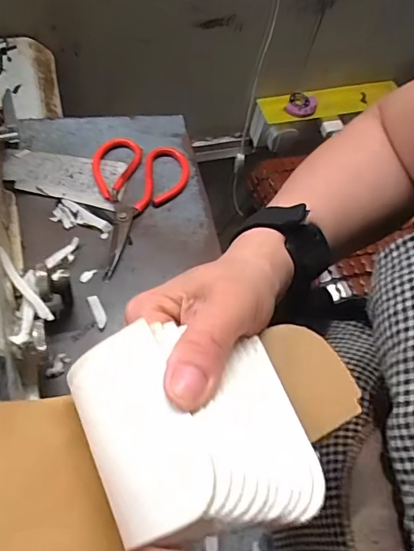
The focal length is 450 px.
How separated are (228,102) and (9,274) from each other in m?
0.629

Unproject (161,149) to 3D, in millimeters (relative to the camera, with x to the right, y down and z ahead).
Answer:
(-56, -149, 518)

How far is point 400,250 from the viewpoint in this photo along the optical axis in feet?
0.751

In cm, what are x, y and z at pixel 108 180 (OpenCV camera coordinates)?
(-11.2, -10.7, 48.9)

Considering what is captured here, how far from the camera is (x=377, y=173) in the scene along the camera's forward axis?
32.2cm

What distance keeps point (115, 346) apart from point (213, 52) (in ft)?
2.198

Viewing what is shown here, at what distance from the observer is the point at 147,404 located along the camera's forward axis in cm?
18.5

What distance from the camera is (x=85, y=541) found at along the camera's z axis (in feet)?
0.588

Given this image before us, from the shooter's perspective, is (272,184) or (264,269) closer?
(264,269)

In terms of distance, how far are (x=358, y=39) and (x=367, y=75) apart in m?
0.085

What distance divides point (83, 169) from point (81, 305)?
0.169m

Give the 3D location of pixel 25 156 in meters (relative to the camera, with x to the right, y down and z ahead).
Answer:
(-0.211, -0.139, 0.486)

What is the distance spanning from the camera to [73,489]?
0.621 ft

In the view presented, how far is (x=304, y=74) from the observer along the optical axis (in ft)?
2.685

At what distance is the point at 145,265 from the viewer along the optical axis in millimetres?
447

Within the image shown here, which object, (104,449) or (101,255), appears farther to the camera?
(101,255)

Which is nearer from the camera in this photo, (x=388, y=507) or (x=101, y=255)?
(x=388, y=507)

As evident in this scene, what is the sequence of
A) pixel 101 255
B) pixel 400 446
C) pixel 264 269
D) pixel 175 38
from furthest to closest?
pixel 175 38 → pixel 101 255 → pixel 264 269 → pixel 400 446

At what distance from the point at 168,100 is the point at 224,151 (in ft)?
0.502

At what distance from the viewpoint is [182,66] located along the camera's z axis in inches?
29.53

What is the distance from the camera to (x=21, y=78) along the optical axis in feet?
1.791

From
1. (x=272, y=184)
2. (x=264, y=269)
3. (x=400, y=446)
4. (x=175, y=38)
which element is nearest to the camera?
(x=400, y=446)

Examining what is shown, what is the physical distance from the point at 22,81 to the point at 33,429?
0.504 meters
